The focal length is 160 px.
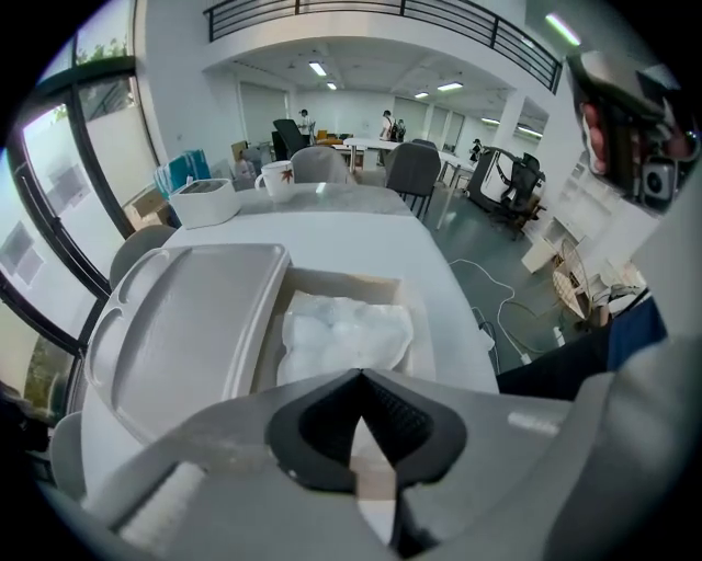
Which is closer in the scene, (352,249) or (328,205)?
(352,249)

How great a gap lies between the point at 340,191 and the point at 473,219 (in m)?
2.39

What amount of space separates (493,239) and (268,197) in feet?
7.81

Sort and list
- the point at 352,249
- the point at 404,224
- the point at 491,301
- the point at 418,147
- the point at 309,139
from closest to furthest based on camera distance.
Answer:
the point at 352,249, the point at 404,224, the point at 418,147, the point at 491,301, the point at 309,139

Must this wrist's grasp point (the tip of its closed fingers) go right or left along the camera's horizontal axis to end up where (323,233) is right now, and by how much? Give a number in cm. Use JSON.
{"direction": "left", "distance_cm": 6.9}

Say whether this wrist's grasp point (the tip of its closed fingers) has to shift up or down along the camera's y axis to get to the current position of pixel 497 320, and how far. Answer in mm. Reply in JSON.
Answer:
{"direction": "down", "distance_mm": 203}

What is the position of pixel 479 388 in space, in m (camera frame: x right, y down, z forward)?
(0.140, 0.117, 0.145)

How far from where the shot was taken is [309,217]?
32.6 centimetres

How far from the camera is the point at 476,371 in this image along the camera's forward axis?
15.7 centimetres

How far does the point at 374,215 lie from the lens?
0.35 m

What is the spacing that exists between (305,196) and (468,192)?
10.613 ft

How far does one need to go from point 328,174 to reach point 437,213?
1.75 m

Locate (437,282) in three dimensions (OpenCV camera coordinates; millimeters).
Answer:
(123, -6, 239)

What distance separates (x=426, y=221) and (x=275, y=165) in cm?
183.1

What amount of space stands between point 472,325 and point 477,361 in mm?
49

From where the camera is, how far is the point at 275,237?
0.918 feet

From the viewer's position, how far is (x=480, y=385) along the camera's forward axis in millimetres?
147

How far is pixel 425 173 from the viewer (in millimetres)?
1057

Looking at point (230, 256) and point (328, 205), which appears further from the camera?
point (328, 205)

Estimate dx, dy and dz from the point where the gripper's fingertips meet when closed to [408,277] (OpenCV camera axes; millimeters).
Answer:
(69, -65, 129)

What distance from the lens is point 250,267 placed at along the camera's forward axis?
0.13 meters

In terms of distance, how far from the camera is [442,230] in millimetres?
1684

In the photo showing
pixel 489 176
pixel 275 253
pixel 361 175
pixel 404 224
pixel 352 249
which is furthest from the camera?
pixel 489 176

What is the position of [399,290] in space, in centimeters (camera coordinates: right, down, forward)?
(4.2, 0.5, 15.7)

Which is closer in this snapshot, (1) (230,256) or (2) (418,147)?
(1) (230,256)

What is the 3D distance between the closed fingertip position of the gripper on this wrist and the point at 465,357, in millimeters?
139

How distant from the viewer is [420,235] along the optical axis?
315 millimetres
